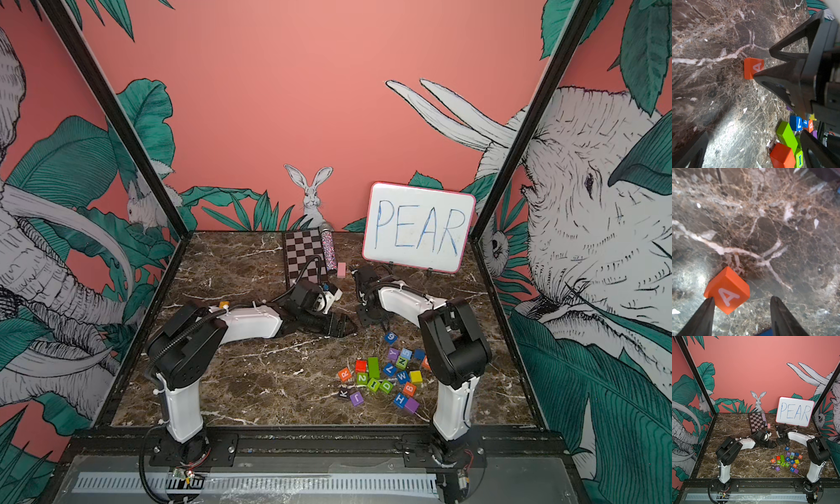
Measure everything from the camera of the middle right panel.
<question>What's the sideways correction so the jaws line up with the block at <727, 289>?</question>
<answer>For the block at <727, 289>: 12 mm left.</answer>
